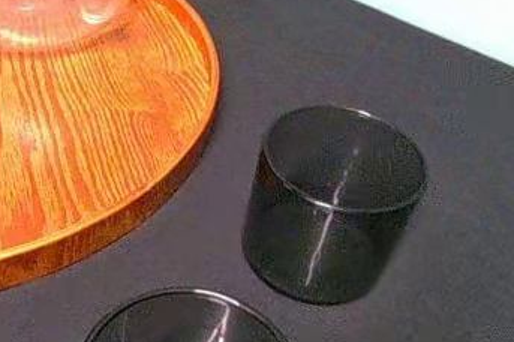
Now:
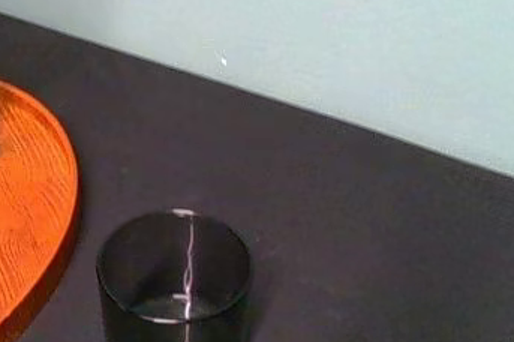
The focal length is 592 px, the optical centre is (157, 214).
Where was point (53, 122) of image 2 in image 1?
[193, 15]
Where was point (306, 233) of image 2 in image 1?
[452, 164]
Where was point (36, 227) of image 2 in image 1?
[171, 115]
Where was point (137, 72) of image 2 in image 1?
out of view
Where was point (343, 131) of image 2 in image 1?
[497, 71]
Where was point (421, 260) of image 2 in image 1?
out of view
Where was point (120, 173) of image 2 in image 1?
[257, 77]
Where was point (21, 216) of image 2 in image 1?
[156, 102]
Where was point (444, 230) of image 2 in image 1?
out of view
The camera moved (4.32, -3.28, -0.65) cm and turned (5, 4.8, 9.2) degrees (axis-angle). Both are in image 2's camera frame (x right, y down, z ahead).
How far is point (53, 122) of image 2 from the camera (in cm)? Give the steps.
Match in image 1: (193, 15)
Lens distortion: small
Without the rotation = (193, 15) rotated by (-5, -4.8, -9.2) degrees = (116, 72)
Disparity in x = 116 − 53 = 63 px
Pixels from centre = 116 − 157 = -41 px
Depth = (focal length × move right − pixels from centre × move ahead) ÷ disparity = (592 × 4.32 − (-41) × (-0.65)) ÷ 63 = (2557.44 − 26.65) ÷ 63 = 2530.79 ÷ 63 = 40.2 cm
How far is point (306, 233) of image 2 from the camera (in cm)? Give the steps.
Match in image 1: (452, 164)
Lens distortion: small
Without the rotation = (452, 164) rotated by (-5, -4.8, -9.2) degrees = (384, 176)
Disparity in x = 384 − 306 = 78 px
Pixels from centre = 384 − 157 = 227 px
Depth = (focal length × move right − pixels from centre × move ahead) ÷ disparity = (592 × 4.32 − 227 × (-0.65)) ÷ 78 = (2557.44 − (-147.55)) ÷ 78 = 2704.99 ÷ 78 = 34.7 cm
